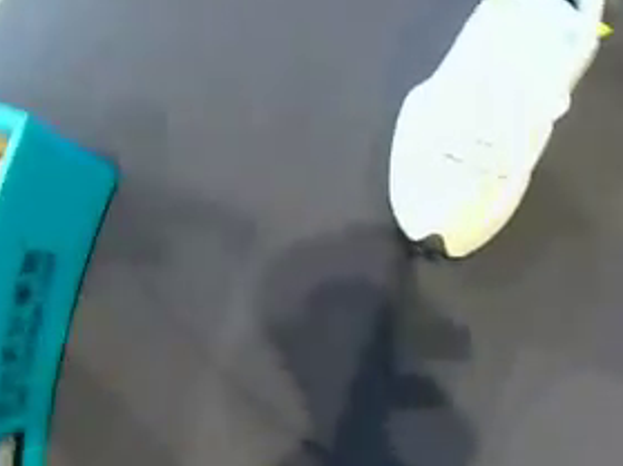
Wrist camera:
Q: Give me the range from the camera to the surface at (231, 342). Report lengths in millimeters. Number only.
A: 370
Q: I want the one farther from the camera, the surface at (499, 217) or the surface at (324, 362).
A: surface at (324, 362)
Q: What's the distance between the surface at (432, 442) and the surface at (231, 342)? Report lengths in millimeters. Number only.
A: 182
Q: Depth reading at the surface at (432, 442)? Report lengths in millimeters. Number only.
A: 343
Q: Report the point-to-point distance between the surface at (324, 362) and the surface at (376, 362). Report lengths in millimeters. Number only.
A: 41
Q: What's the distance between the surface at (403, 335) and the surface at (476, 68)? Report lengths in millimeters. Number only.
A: 212
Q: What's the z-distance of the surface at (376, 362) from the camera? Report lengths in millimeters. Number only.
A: 357
